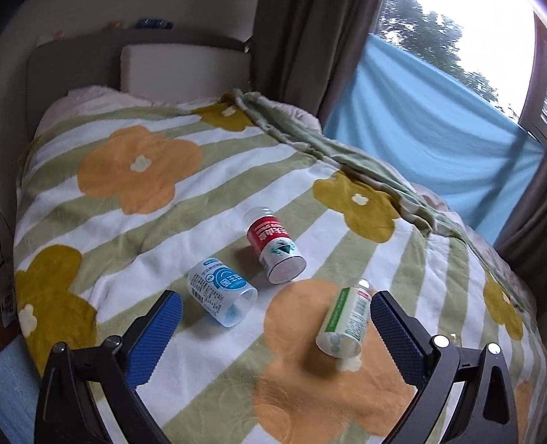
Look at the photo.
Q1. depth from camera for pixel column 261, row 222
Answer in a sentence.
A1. Pixel column 261, row 222 has a depth from the camera of 35.2 cm.

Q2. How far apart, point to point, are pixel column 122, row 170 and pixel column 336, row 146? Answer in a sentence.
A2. The direct distance between pixel column 122, row 170 and pixel column 336, row 146 works out to 64.2 cm.

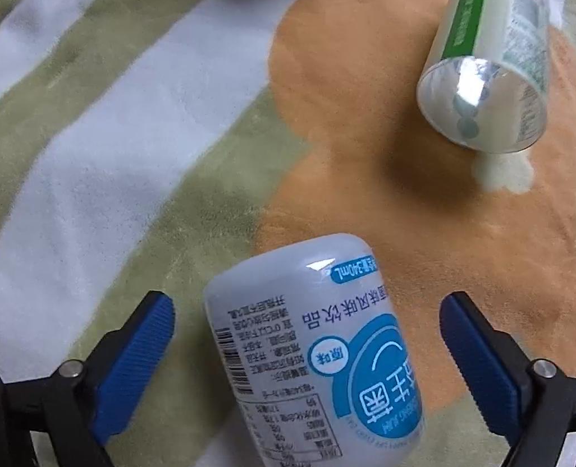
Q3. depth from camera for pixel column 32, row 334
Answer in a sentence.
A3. Pixel column 32, row 334 has a depth from the camera of 12.6 cm.

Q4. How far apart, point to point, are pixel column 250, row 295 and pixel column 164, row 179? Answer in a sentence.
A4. The direct distance between pixel column 250, row 295 and pixel column 164, row 179 works out to 7.6 cm.

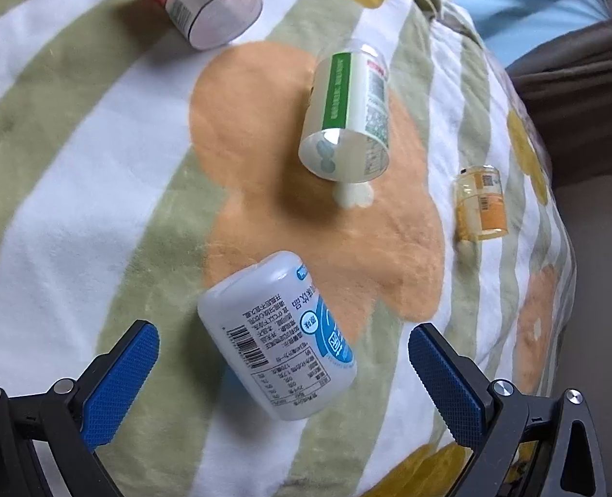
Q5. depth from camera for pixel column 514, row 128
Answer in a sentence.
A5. Pixel column 514, row 128 has a depth from the camera of 44.6 cm.

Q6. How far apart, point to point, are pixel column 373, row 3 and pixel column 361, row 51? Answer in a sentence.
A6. The direct distance between pixel column 373, row 3 and pixel column 361, row 51 works out to 23.3 cm.

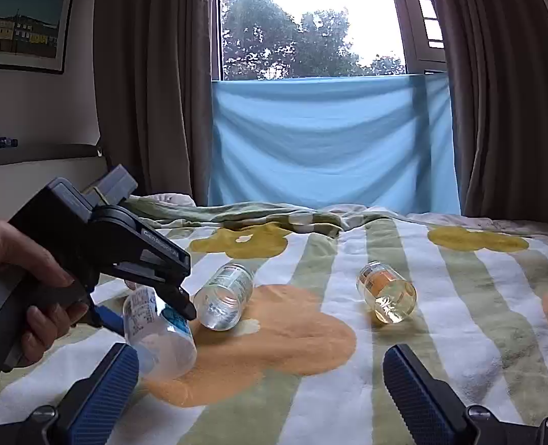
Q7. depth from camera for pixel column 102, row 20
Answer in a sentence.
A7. Pixel column 102, row 20 has a depth from the camera of 120.9 cm.

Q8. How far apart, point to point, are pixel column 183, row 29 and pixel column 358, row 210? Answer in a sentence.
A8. The direct distance between pixel column 183, row 29 and pixel column 358, row 210 works out to 105.1 cm.

